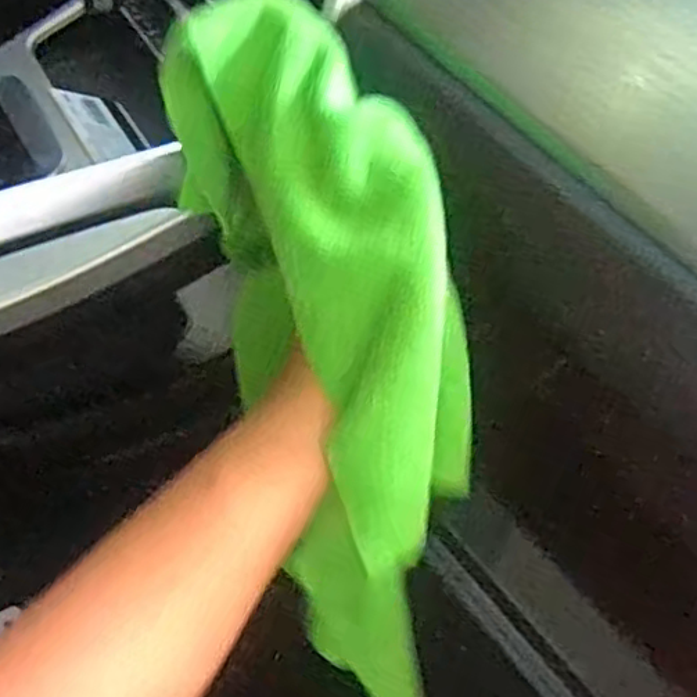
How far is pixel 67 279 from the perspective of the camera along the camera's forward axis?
1.529 ft

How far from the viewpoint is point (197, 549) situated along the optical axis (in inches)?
13.25

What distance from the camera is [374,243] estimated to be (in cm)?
31.8

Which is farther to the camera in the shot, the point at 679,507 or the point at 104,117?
the point at 104,117

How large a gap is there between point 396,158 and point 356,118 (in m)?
0.024

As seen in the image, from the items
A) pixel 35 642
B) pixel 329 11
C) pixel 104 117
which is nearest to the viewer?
pixel 35 642

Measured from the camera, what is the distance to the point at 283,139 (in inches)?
13.22

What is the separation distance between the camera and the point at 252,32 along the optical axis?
0.345 metres

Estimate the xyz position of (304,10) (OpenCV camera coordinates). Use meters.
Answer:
(-0.020, -0.144, 0.342)

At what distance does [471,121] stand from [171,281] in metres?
0.335

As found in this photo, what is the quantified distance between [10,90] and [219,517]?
0.368 m

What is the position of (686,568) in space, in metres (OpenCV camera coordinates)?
(0.146, 0.098, 0.383)

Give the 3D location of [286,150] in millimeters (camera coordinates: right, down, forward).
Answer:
(-27, -83, 335)

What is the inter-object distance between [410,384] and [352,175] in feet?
0.284

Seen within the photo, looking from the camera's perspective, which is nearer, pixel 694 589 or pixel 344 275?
pixel 344 275

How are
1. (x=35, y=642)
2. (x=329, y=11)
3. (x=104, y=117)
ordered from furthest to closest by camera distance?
1. (x=104, y=117)
2. (x=329, y=11)
3. (x=35, y=642)

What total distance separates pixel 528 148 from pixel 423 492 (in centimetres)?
14.6

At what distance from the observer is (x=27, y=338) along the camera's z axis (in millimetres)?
571

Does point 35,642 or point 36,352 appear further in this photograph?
point 36,352

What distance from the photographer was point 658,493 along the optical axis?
388mm

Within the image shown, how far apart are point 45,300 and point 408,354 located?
0.256m

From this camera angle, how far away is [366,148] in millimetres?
323

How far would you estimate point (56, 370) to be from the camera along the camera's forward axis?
0.597 meters
